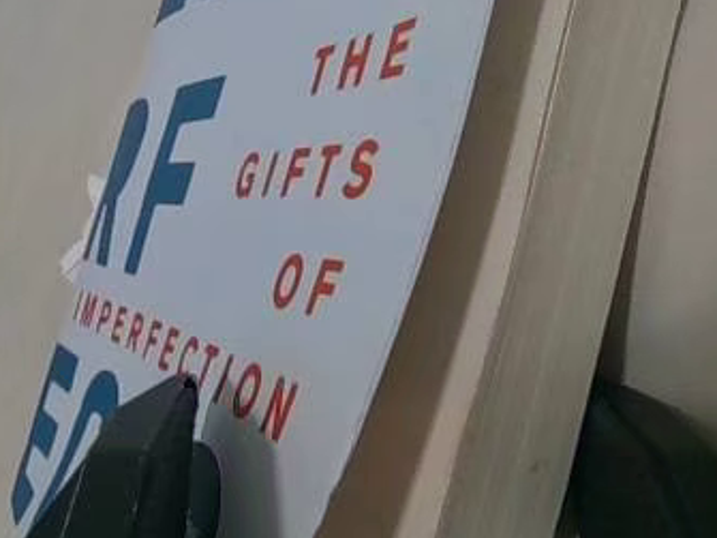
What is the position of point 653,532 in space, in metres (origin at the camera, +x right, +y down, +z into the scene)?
(0.027, 0.024, 0.082)

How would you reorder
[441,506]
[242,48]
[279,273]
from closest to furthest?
[441,506], [279,273], [242,48]

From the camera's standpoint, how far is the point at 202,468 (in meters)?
0.104

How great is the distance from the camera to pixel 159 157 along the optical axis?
0.561ft

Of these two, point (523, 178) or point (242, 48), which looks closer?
point (523, 178)

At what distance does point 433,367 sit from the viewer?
94 millimetres

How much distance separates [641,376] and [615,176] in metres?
0.022

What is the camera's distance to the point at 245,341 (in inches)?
4.40

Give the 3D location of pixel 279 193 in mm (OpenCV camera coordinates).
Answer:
(-11, -10, 119)

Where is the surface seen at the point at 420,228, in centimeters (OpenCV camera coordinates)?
(0.6, -0.4, 9.1)

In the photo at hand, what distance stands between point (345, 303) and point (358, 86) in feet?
0.097

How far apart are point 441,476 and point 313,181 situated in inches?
1.64

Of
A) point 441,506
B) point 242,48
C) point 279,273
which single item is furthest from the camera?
point 242,48

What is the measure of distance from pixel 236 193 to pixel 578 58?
2.25 inches

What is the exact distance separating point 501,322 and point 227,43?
0.088 m

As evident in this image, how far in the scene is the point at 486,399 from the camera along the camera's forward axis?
9.1 centimetres

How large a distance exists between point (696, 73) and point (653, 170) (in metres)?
0.011

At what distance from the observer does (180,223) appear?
15.0cm

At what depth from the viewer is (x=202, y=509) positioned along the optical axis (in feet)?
0.333

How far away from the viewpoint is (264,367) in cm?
10.6

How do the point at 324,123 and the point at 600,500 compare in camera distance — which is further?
the point at 324,123

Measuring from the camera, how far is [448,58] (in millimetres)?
96

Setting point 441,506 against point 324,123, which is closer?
point 441,506
